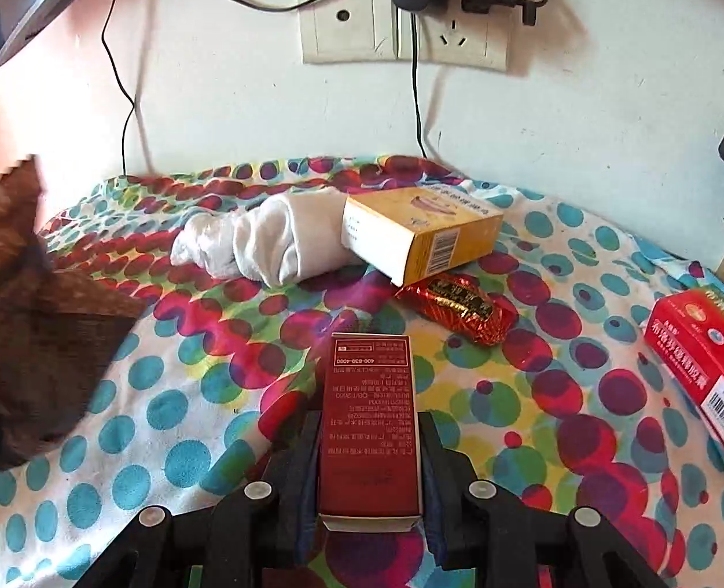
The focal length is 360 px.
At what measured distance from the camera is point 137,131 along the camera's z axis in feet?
1.212

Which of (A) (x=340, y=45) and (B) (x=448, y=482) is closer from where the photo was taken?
(B) (x=448, y=482)

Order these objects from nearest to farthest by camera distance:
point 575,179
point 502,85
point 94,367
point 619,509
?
point 619,509 < point 94,367 < point 502,85 < point 575,179

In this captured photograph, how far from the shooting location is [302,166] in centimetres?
33.1

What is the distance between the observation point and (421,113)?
0.883 ft

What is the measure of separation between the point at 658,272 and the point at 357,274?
0.241 metres

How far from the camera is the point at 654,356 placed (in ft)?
0.515

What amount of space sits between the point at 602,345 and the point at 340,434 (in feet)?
0.519

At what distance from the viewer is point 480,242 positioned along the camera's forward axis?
19.9 centimetres

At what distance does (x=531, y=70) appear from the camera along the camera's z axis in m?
0.210

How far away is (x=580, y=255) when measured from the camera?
0.746 feet

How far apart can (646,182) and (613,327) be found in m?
0.154

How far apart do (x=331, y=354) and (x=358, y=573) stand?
0.082m

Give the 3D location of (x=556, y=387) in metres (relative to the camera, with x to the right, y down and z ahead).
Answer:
(0.095, 0.043, 0.151)

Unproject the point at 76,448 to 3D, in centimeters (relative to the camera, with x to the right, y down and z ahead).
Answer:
(-15.9, 7.9, 13.5)

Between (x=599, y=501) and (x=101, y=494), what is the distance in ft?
0.750

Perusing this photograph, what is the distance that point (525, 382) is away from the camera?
0.155 meters

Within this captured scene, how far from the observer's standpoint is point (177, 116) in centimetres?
34.1

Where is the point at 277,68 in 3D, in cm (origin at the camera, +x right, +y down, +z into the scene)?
(-7.8, -21.2, 27.6)

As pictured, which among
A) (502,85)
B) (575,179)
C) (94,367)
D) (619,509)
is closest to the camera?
(619,509)

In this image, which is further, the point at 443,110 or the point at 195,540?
the point at 443,110

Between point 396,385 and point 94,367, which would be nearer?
point 396,385

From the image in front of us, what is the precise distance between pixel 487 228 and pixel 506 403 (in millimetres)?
101
